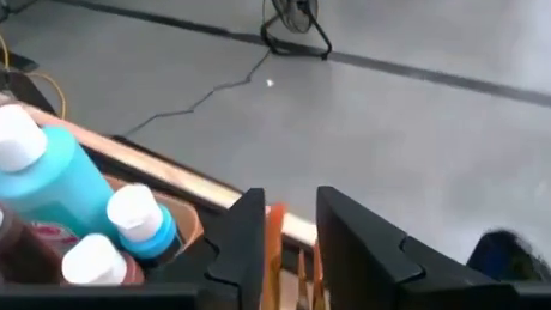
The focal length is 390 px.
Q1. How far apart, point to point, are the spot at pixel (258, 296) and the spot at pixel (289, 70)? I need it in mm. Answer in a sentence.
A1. The estimated distance from the spot at pixel (289, 70) to the spot at pixel (258, 296) is 1713 mm.

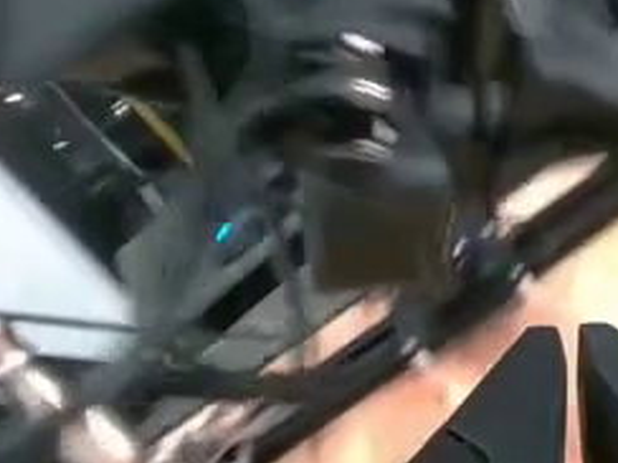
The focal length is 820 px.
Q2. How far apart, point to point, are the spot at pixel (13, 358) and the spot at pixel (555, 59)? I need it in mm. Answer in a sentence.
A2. The estimated distance from the spot at pixel (555, 59) to the spot at pixel (13, 358) is 458 mm.

